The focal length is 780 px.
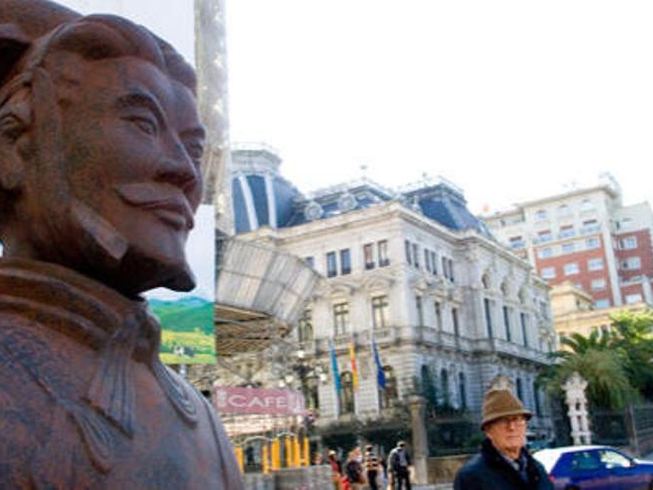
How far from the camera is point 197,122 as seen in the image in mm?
2149

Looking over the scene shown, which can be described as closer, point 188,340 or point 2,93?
point 2,93

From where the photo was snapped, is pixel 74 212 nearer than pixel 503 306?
Yes

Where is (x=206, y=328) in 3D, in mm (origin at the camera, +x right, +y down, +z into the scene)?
(-2187, 1512, 14130)

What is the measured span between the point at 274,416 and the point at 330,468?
1.90 metres

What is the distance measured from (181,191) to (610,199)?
250 feet

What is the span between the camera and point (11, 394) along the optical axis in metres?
1.51

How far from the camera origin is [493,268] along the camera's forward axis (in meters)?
46.1

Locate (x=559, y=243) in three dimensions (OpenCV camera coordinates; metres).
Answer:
(21.14, -0.18, 71.46)

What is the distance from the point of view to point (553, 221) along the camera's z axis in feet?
239

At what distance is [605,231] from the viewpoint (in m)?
69.6

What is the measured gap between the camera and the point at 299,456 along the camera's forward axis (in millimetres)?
17005

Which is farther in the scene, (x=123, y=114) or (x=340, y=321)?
(x=340, y=321)

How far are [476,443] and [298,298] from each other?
58.1ft

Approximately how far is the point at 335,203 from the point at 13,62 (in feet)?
134

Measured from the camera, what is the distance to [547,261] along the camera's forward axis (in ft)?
234

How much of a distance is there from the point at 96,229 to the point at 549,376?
120 feet

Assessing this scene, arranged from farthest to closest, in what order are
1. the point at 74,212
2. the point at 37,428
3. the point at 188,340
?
the point at 188,340 → the point at 74,212 → the point at 37,428

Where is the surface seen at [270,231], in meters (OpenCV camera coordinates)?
(-2.90, -0.72, 40.31)

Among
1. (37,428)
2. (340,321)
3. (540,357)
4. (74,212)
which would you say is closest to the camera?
(37,428)

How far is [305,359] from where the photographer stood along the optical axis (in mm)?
35330

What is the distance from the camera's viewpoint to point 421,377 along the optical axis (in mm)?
37211

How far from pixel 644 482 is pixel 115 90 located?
14291 millimetres
